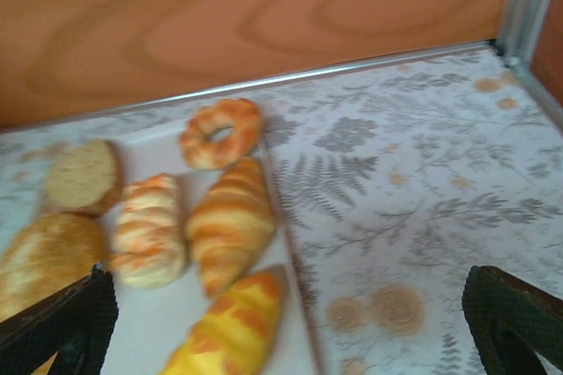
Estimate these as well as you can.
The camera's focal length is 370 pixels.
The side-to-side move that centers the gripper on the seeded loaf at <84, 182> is 22.5 centimetres to the left.
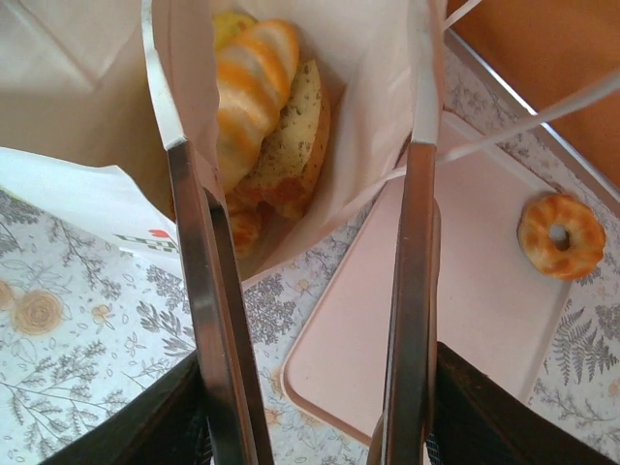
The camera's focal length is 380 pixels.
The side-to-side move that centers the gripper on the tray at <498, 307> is 21.9 centimetres to the right.
